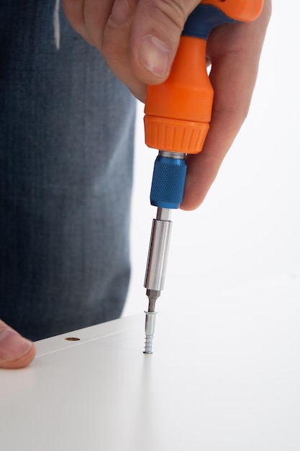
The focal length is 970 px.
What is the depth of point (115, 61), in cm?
47.3
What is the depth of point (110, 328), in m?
0.517
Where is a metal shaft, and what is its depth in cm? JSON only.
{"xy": [157, 269], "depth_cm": 47.5}
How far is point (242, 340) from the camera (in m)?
0.512
